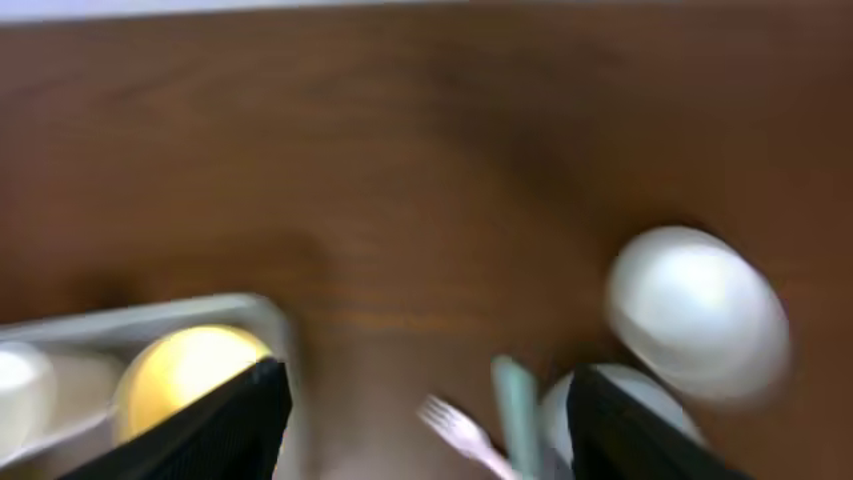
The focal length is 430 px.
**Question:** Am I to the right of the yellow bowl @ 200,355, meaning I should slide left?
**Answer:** Yes.

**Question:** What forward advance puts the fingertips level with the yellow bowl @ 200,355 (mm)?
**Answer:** 213 millimetres.

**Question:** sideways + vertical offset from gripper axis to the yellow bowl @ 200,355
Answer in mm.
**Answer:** 187 millimetres to the left and 167 millimetres down.

